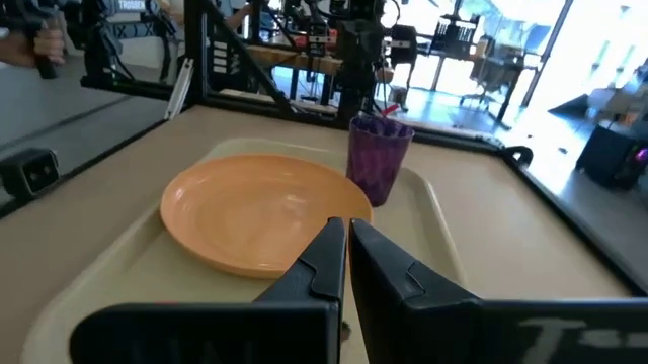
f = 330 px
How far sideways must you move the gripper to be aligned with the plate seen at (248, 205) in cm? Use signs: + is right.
-11.3
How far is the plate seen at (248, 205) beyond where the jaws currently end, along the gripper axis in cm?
31.1
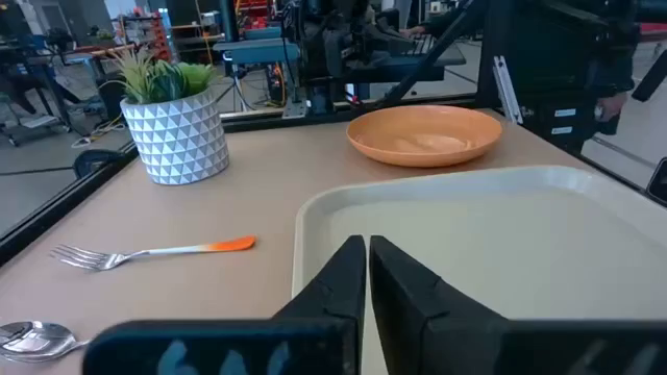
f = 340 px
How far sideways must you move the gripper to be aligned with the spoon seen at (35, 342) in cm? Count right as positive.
-23.7
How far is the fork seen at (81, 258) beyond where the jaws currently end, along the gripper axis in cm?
20.9
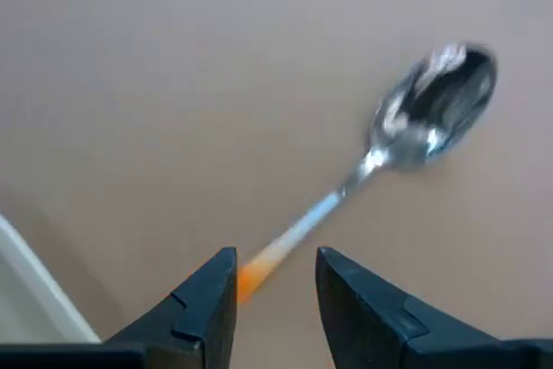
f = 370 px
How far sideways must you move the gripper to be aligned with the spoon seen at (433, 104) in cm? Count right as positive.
6.8
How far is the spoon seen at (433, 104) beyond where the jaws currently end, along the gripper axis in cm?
6.9
